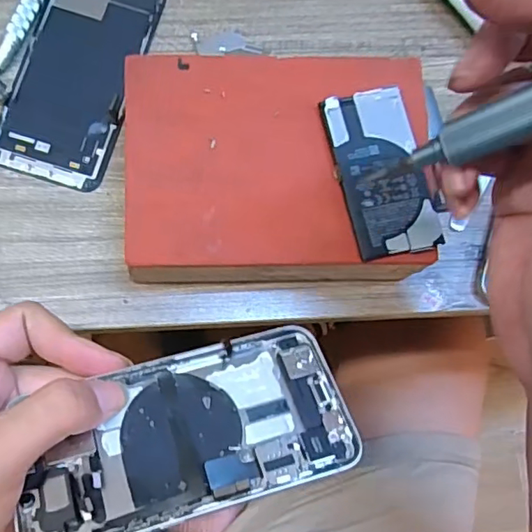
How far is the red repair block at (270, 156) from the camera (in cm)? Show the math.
Opposite edges: (123, 215), (440, 217)
Actual size ≈ 17.5 cm
Size in the image = √((440 − 123)² + (217 − 215)²) = 317 px
Focal length ≈ 540 px
Distance = focal length × actual size ÷ size in the image = 540 × 17.5 ÷ 317 = 29.8 cm
